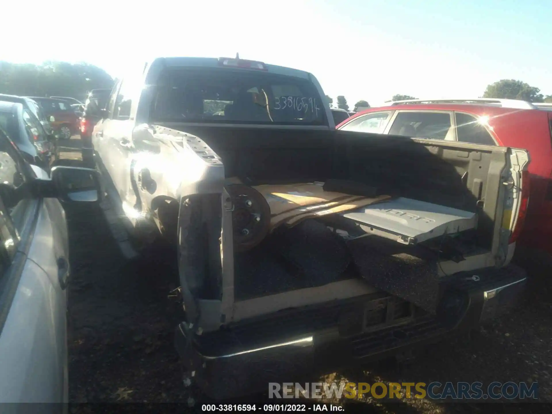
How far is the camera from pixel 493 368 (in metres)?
3.35

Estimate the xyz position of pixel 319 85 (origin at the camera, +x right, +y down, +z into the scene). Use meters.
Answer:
(0.47, -1.30, 4.67)

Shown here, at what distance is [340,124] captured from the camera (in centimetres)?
791

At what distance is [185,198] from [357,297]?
1198 mm

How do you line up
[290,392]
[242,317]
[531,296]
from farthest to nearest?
[531,296] > [290,392] > [242,317]

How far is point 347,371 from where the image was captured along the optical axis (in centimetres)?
316

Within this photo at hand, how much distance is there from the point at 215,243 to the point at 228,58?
8.40 ft

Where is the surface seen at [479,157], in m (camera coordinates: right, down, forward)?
(1.39, -0.33, 2.96)

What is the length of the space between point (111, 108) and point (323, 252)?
3.93 m

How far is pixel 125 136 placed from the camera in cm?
360

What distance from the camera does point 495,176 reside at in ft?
9.30

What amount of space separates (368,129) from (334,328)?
534cm

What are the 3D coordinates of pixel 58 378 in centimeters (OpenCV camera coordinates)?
(-84, 67, 169)

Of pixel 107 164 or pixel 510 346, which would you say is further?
pixel 107 164

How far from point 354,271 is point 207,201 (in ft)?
3.48

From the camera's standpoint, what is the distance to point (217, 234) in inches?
84.0

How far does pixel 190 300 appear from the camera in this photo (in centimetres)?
217

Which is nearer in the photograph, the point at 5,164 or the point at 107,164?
the point at 5,164

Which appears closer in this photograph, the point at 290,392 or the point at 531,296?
the point at 290,392

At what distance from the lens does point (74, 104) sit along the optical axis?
889 inches

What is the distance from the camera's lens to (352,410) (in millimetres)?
2799

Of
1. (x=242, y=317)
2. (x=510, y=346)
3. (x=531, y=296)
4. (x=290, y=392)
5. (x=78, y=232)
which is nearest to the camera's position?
(x=242, y=317)

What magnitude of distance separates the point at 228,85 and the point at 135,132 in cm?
131
